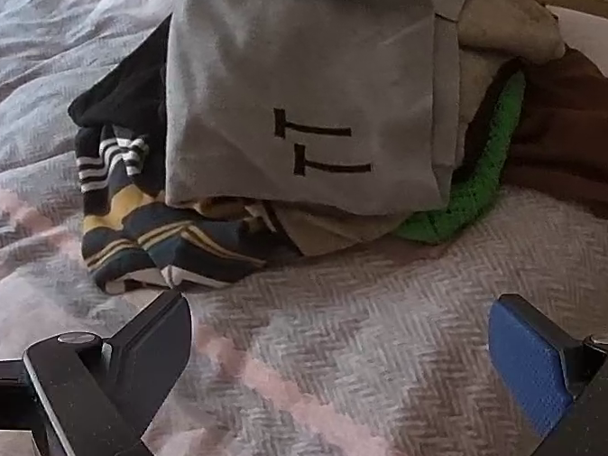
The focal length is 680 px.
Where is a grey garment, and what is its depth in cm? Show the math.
Position in the image: (314, 44)
Edges: (169, 48), (458, 74)
Apparent size = sqrt((458 - 169)**2 + (74 - 48)**2) = 290 px
Real size ~ 23.3 cm
Depth = focal length * real size / apparent size = 680 * 23.3 / 290 = 54.6 cm
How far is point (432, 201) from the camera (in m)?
0.480
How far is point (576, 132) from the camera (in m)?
0.529
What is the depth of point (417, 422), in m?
0.402
